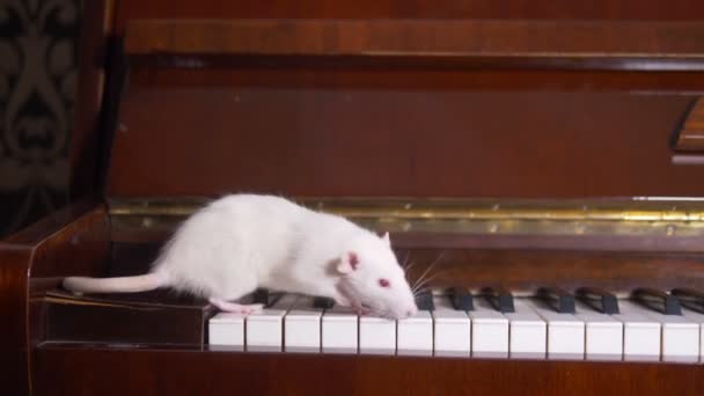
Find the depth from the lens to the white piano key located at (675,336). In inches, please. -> 27.4 inches
